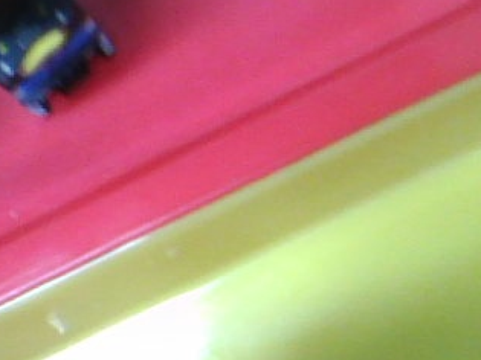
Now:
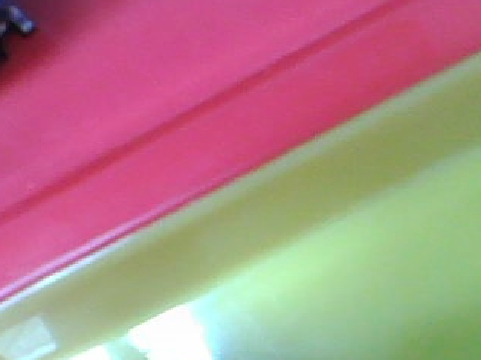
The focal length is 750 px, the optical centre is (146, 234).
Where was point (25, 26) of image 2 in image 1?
[108, 50]
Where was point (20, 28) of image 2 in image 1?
[104, 52]
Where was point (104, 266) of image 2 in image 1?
[172, 236]
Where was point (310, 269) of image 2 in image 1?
[331, 249]
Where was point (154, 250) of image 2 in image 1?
[211, 226]
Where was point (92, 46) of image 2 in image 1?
[158, 67]
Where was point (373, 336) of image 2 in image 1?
[380, 303]
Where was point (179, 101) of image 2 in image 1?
[228, 113]
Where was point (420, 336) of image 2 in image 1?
[417, 304]
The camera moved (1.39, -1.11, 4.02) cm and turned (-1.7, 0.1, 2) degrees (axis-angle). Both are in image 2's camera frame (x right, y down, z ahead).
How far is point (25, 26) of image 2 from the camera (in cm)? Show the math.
Same point in image 1: (108, 50)
Lens distortion: small
Without the rotation = (108, 50) rotated by (1.7, -0.1, -2) degrees = (100, 28)
Shift in x = 100 − 25 = 75 px
Pixels from centre = 100 − 146 = -46 px
Depth = (focal length × move right − pixels from centre × move ahead) / shift = (750 × 1.39 − (-46) × 4.02) / 75 = (1042.5 − (-184.92)) / 75 = 1227.42 / 75 = 16.4 cm
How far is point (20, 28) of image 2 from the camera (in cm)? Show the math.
Same point in image 1: (104, 52)
Lens distortion: small
Without the rotation = (104, 52) rotated by (1.7, -0.1, -2) degrees = (96, 30)
Shift in x = 96 − 20 = 76 px
Pixels from centre = 96 − 146 = -50 px
Depth = (focal length × move right − pixels from centre × move ahead) / shift = (750 × 1.39 − (-50) × 4.02) / 76 = (1042.5 − (-201)) / 76 = 1243.5 / 76 = 16.4 cm
